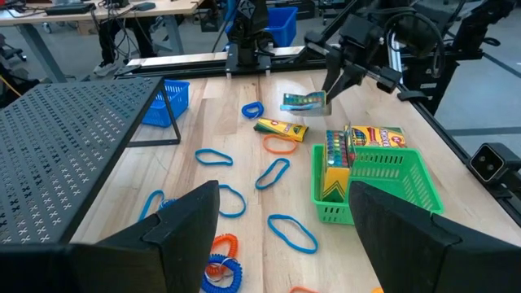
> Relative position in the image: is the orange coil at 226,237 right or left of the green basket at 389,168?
left
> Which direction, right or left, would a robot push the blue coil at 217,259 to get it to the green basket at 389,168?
right
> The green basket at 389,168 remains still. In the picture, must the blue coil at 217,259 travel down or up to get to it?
up
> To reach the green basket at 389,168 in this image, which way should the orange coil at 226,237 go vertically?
up
